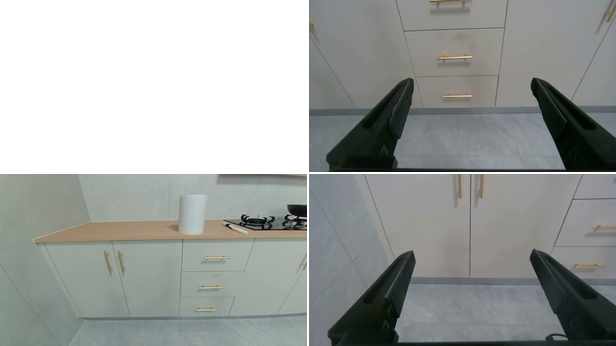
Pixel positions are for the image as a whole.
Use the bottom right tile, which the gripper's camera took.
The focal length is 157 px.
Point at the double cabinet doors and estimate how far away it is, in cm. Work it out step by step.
Pixel: (433, 230)
Opposite edges: (383, 225), (561, 225)
Apparent size = 561 - 383 = 178 px
Real size ≈ 81.6 cm
Depth = focal length × real size / apparent size = 157 × 81.6 / 178 = 72.0 cm
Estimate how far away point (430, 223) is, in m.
0.713
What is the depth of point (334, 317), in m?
0.512
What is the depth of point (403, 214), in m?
0.693
